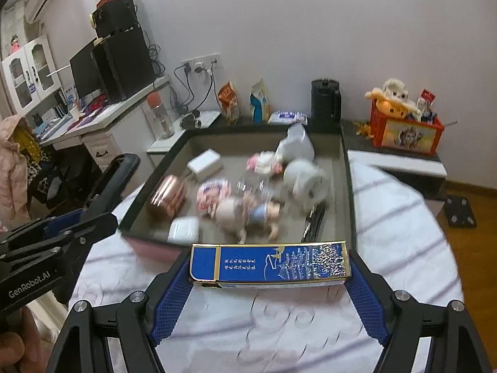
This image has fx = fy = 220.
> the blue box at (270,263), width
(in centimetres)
Somewhere near 2.0cm.
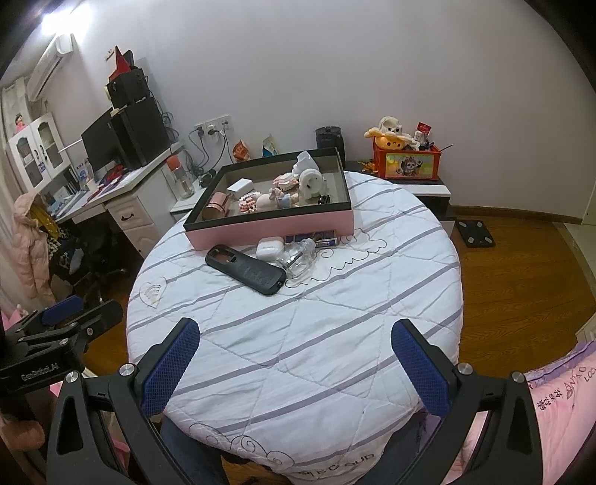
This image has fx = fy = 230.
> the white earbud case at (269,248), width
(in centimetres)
Somewhere near 4.2cm.
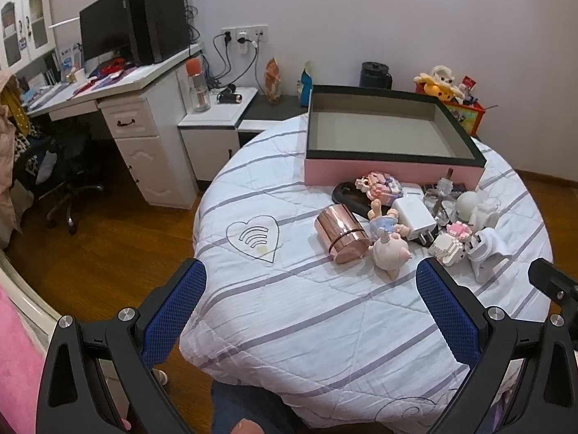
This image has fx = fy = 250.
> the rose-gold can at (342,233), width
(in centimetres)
Somewhere near 4.7cm.
